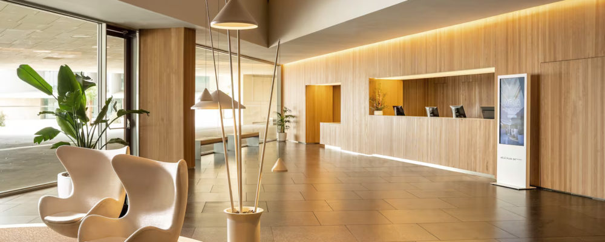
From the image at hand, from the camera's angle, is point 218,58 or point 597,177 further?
point 218,58

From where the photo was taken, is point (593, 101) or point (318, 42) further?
point (318, 42)

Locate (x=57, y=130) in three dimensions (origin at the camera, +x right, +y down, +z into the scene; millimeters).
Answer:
(-2808, 114, 4996)

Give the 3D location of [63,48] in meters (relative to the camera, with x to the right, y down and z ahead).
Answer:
(-3.97, -1.21, 7.25)

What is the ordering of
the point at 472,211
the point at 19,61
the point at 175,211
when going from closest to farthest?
the point at 175,211
the point at 472,211
the point at 19,61

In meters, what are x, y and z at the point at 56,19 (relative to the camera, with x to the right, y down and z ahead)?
(-3.98, -1.65, 7.07)

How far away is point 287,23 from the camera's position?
1064cm

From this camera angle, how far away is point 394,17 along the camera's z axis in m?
7.88

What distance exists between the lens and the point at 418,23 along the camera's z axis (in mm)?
8453

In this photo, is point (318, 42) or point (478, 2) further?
point (318, 42)

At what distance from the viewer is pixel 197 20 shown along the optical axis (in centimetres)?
836

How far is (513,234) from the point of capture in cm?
456

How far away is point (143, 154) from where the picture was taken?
8.99m

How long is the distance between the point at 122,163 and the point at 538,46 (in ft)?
21.7

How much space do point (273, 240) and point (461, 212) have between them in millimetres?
2600

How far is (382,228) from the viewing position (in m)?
4.80

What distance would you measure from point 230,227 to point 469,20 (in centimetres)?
656

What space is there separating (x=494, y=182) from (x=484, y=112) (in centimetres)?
148

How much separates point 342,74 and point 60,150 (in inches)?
381

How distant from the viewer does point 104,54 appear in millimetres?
8023

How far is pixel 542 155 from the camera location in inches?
280

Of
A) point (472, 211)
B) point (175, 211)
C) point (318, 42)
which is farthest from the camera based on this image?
point (318, 42)

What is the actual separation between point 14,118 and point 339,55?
8.76m
